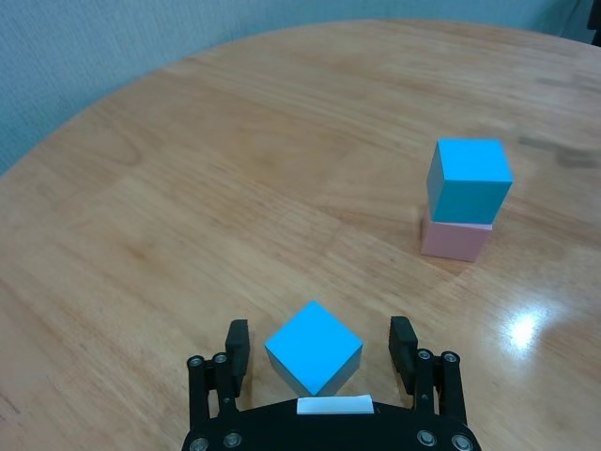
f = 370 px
> Give me the range from the camera to the spot at (454, 114). Measure in centimetres. No need to be exact. Return JSON.
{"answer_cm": 29}
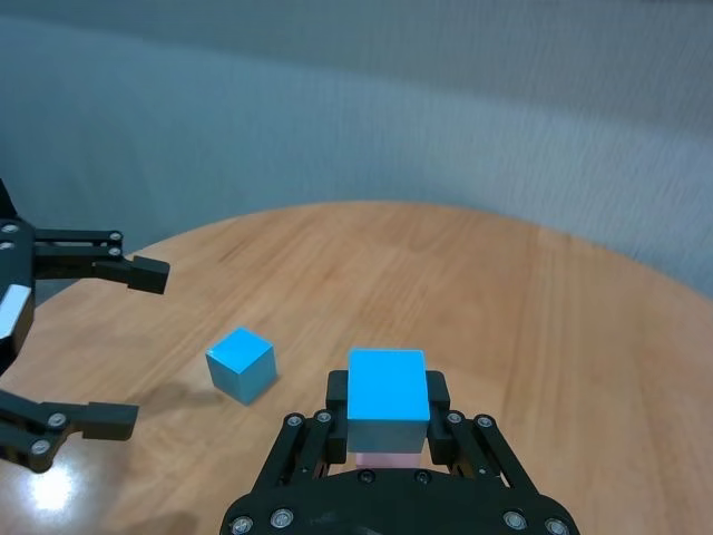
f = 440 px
> Give me the range from the camera to the spot at (682, 67). Measure in centimetres. No need to be exact. Return JSON.
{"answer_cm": 34}
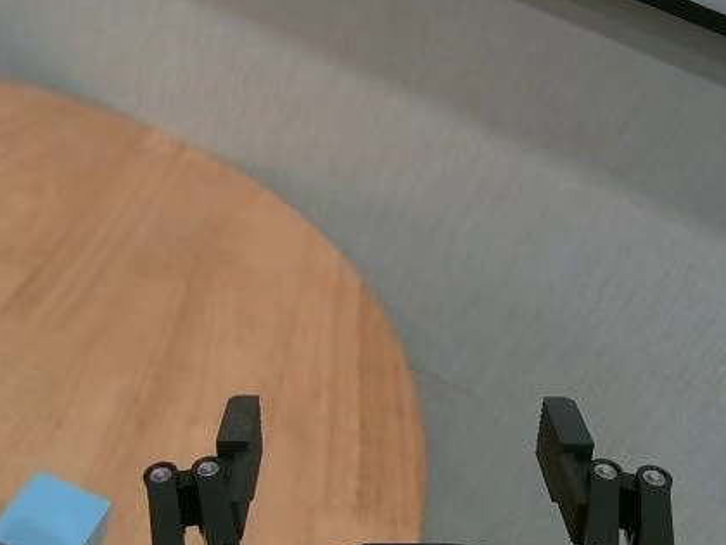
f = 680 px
> Give me the range from the camera to the spot at (410, 141). Measure in centimetres. No need to be exact. Return JSON.
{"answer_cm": 54}
